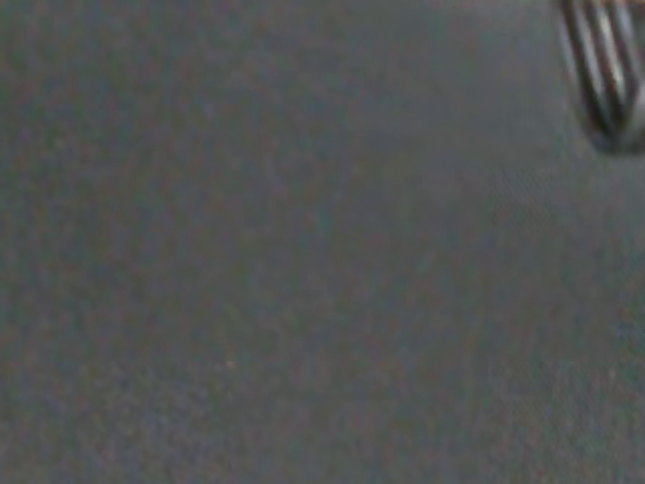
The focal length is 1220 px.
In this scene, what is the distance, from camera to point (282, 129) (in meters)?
0.202

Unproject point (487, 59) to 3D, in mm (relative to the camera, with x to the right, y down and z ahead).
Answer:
(26, -29, 205)

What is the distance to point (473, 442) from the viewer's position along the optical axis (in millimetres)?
197

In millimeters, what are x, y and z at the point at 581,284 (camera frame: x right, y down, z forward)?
(41, 7, 201)

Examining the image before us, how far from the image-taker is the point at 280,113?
7.95 inches

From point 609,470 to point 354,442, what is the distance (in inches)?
1.60

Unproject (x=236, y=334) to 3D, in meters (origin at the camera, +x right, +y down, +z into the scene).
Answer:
(-0.014, 0.015, 0.197)

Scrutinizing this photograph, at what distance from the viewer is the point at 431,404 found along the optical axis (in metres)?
0.197

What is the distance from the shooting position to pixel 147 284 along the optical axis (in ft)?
0.648

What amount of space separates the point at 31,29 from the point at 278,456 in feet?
0.265

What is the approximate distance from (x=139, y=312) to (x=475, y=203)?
2.25 inches

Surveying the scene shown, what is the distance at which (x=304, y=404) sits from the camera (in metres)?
0.196

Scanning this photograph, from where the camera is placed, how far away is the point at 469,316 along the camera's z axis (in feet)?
0.655

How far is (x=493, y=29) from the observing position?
0.673ft

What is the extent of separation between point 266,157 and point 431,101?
2.8 cm

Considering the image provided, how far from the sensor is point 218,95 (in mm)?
202

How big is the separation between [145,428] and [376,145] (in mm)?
59

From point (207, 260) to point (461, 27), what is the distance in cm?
5.6
